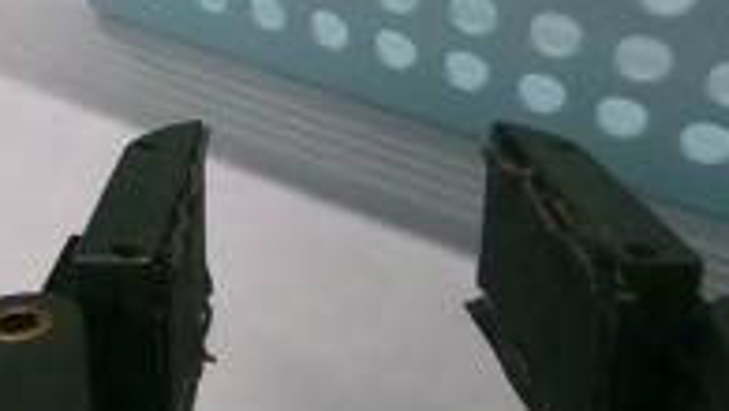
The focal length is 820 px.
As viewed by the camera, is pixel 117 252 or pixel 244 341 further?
pixel 244 341

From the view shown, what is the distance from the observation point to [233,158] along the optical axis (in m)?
0.177

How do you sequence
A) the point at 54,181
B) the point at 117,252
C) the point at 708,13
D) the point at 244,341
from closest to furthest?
1. the point at 117,252
2. the point at 708,13
3. the point at 244,341
4. the point at 54,181

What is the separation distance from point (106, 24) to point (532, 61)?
0.112 m

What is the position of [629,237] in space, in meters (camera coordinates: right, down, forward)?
(0.023, 0.003, 0.076)

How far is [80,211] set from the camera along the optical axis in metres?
0.169

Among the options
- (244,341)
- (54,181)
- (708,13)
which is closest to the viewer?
(708,13)

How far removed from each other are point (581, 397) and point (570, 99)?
8.8 centimetres

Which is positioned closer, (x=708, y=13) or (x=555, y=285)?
(x=555, y=285)

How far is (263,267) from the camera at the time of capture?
6.35 inches

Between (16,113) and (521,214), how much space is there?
0.138 meters

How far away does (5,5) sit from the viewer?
208mm

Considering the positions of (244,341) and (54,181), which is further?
(54,181)

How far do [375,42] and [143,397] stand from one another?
4.20 inches

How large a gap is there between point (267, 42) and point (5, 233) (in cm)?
7.0

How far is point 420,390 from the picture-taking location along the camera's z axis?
147 mm

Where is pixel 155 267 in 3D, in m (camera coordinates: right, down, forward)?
(-0.019, 0.006, 0.073)

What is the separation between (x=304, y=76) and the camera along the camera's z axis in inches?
7.30

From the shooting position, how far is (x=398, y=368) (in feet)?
0.489

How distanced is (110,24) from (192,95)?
1.41 inches

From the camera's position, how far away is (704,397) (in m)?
0.070

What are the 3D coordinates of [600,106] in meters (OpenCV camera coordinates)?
(0.043, -0.019, 0.155)

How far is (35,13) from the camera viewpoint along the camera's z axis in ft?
0.677
